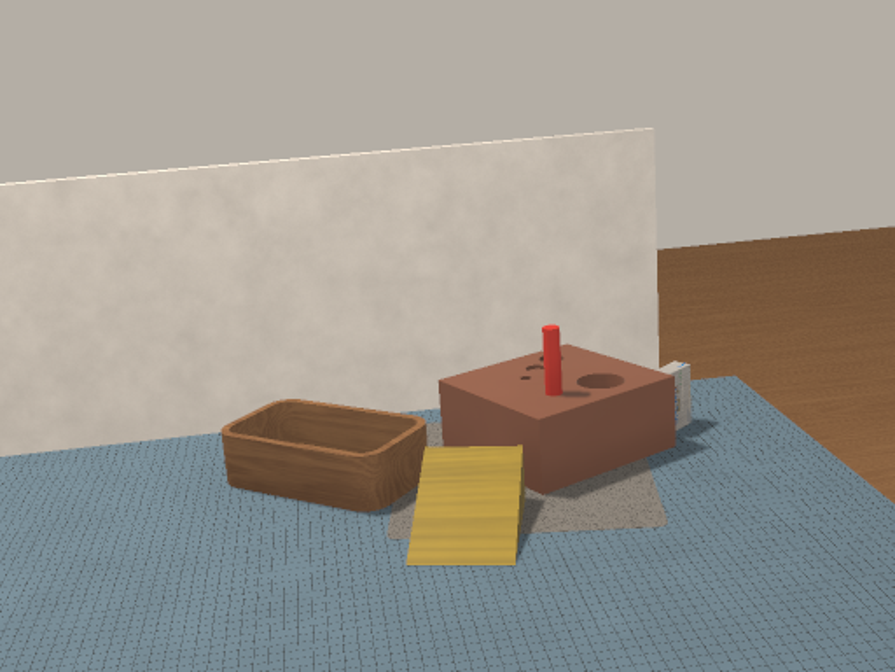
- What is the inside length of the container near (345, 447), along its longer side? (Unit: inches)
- 7 inches
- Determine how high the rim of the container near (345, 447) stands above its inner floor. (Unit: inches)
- 2 inches
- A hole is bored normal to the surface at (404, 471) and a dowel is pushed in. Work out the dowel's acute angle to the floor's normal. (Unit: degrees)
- 90°
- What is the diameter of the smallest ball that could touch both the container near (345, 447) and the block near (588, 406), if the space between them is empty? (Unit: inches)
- 2 inches
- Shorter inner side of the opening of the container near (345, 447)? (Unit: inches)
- 4 inches
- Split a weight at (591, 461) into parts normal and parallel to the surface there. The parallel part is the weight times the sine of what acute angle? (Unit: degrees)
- 90°
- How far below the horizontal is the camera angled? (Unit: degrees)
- 16°
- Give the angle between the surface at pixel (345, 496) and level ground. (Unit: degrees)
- 90°
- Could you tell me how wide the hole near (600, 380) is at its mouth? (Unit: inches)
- 2 inches
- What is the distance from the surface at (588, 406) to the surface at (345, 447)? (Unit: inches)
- 11 inches
